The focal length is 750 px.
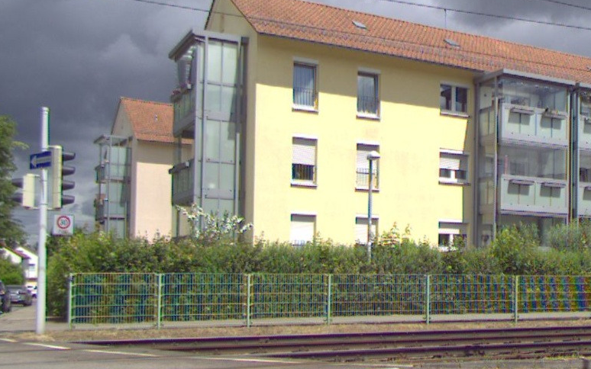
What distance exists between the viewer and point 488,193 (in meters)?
28.7

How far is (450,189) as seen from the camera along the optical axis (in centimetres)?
2924

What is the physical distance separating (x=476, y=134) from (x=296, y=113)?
7463 mm

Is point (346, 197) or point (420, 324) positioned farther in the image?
point (346, 197)

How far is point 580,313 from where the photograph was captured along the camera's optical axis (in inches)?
740

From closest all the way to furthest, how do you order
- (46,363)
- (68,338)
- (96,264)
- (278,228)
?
(46,363)
(68,338)
(96,264)
(278,228)

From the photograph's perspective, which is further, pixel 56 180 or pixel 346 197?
pixel 346 197

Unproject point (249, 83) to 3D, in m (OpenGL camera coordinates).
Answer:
(-1.52, 3.36, -26.93)

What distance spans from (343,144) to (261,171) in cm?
330

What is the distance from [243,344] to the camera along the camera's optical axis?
12.8 m

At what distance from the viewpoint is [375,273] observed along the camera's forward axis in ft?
64.0

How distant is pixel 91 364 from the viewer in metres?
9.59

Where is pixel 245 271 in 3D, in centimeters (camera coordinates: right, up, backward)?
(-117, -201, -1825)

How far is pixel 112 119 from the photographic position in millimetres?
61987

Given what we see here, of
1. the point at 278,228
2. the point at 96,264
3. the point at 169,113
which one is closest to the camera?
the point at 96,264

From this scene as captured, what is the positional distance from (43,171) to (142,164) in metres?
41.5

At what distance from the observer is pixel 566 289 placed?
21368 mm

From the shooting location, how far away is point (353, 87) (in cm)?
2806

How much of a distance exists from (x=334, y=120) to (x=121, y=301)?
483 inches

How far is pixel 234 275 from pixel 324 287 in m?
2.66

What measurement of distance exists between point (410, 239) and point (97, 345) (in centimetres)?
1369

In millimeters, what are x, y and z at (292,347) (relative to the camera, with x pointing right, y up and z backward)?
(-43, -2704, -12922)

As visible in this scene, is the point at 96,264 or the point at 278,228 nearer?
the point at 96,264
